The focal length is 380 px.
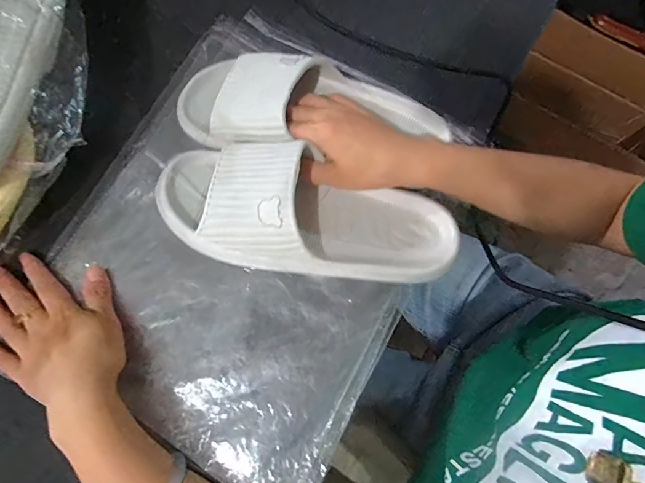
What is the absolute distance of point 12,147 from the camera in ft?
0.96

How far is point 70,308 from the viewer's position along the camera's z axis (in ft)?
1.08

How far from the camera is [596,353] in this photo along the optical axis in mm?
246

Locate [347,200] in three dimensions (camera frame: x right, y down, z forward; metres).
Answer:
(0.023, -0.038, 0.354)

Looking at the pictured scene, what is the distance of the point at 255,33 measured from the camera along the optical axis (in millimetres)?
411

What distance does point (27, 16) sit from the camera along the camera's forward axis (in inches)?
12.05

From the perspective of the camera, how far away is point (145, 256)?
35.4cm

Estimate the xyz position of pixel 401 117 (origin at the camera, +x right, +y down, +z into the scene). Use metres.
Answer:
(0.077, -0.121, 0.374)

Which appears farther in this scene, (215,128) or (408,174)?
(215,128)

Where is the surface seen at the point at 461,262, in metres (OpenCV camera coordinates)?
(0.208, 0.031, 0.576)

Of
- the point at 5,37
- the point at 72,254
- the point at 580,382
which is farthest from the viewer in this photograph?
the point at 72,254

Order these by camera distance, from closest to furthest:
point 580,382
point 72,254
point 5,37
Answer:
1. point 580,382
2. point 5,37
3. point 72,254

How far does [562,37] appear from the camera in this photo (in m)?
0.95

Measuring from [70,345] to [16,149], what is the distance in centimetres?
15.6

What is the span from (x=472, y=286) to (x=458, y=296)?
2.4 centimetres

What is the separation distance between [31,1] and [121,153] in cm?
13.3

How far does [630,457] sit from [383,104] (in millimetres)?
319

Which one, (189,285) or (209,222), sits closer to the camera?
(209,222)

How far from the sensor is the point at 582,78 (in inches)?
39.99

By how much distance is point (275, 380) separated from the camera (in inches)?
12.85

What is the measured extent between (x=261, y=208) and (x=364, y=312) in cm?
13.3

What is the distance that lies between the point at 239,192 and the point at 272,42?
206mm
